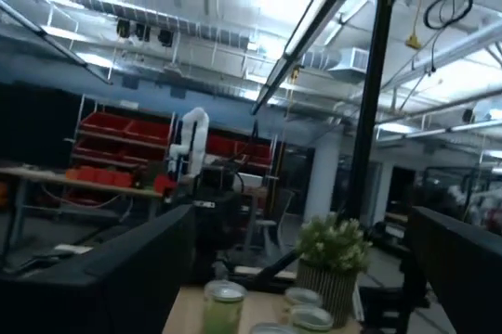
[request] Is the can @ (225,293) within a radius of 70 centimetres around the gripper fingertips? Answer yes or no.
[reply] yes
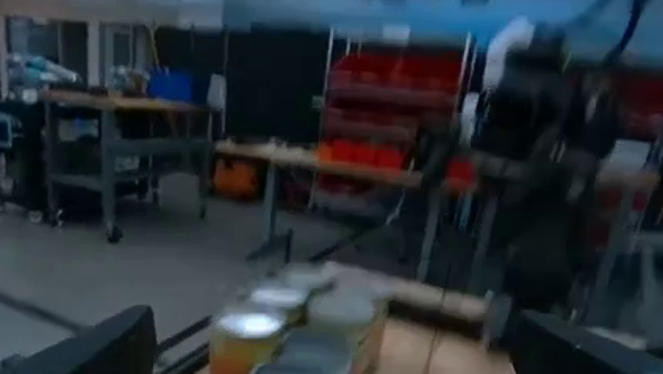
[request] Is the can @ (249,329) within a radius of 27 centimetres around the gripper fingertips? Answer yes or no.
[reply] no
